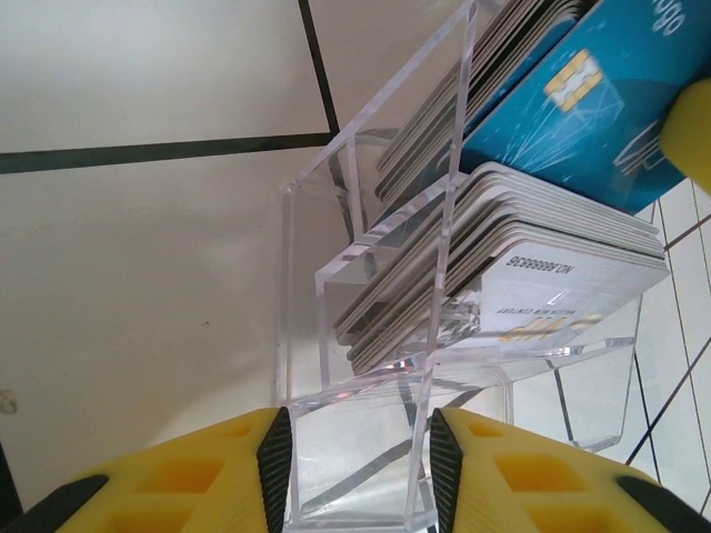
The spot at (x=358, y=67) is at a depth of 14.5cm.
The camera depth at the spot at (x=31, y=465) is 8.3cm.
The camera is separated from the spot at (x=536, y=59) by 7.5cm.
